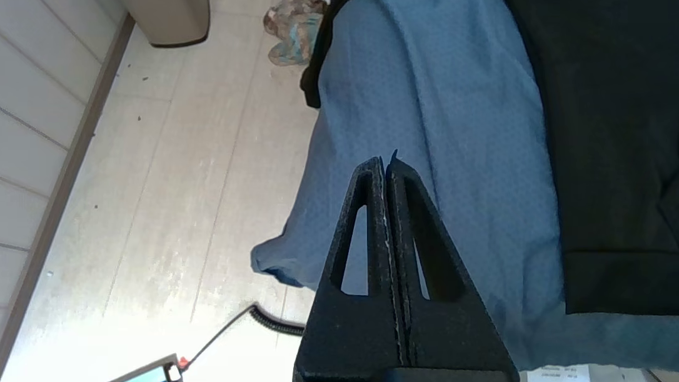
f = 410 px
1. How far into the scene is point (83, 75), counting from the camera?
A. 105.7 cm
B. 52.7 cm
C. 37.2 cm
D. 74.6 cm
A
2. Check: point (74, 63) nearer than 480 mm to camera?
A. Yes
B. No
B
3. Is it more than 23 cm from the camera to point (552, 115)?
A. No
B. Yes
B
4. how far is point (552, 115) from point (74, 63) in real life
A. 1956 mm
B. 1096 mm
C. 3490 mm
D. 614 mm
B
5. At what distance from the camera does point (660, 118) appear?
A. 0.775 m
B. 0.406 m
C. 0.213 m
B
